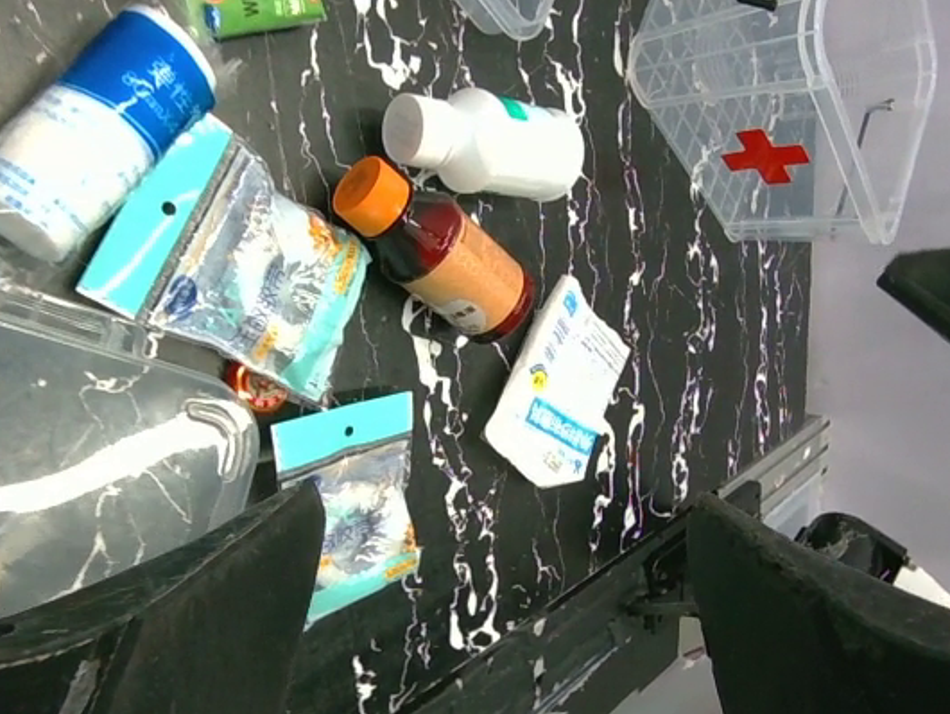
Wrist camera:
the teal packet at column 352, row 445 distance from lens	312 millimeters.
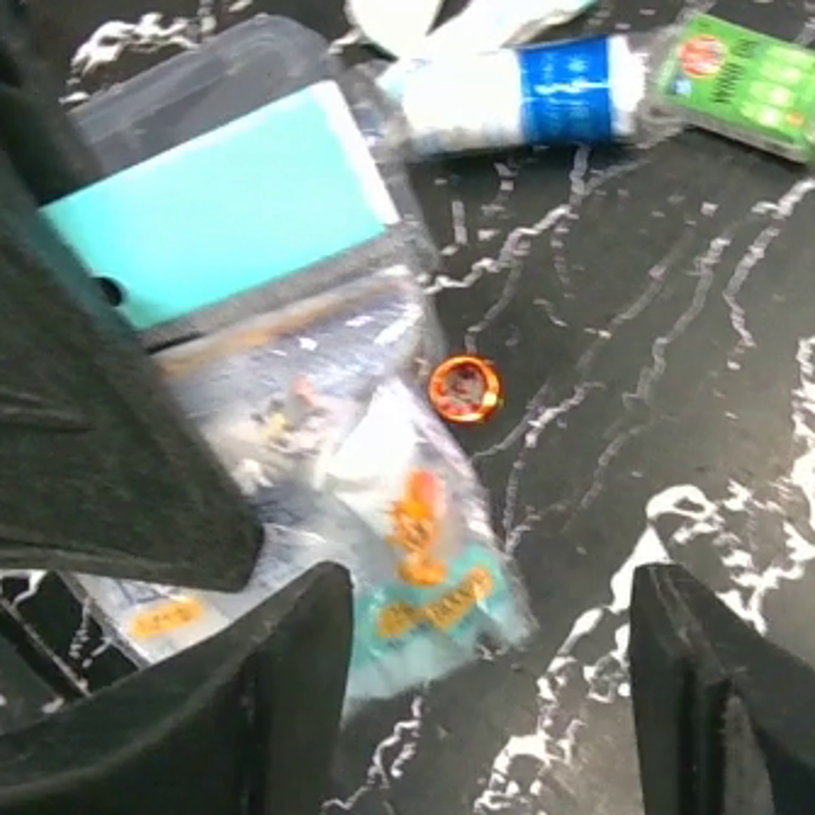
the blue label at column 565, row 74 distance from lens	328 millimeters.
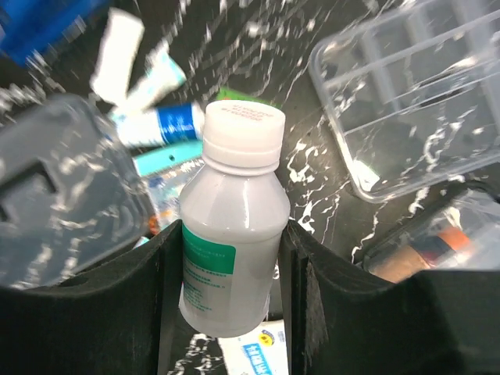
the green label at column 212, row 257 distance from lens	115 millimeters.
